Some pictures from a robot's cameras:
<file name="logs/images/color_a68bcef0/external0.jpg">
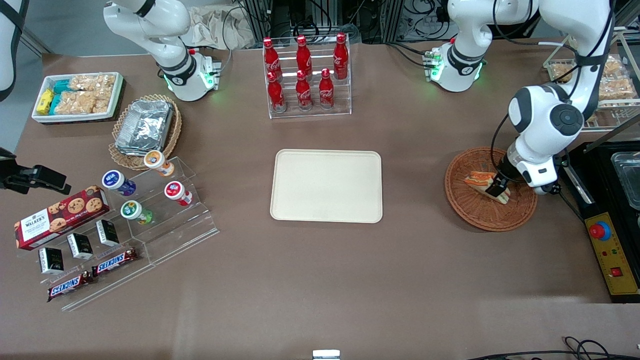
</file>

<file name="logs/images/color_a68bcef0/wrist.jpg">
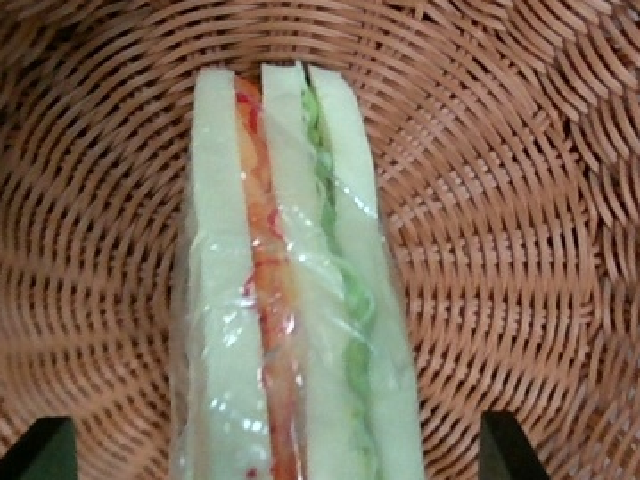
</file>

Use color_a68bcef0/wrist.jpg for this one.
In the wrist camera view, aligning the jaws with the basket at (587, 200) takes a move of 8.5 centimeters right and 3.6 centimeters up.
